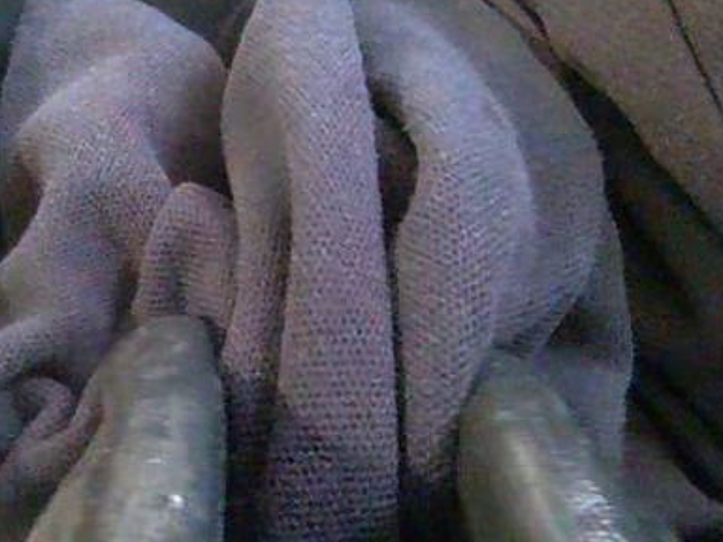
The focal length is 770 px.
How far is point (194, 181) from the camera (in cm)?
10.9
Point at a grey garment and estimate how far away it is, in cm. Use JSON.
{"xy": [371, 200], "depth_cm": 8.4}
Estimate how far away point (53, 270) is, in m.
0.107
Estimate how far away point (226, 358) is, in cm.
8.4
